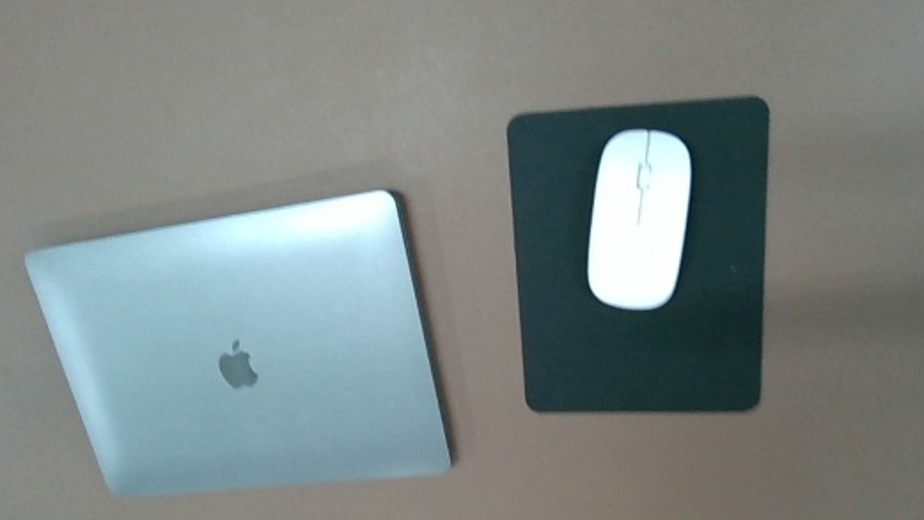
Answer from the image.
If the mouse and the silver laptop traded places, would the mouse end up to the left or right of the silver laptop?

Left

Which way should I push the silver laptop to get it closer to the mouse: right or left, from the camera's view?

Right

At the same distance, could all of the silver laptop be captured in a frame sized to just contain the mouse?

No

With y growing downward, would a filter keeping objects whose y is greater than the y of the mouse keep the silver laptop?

Yes

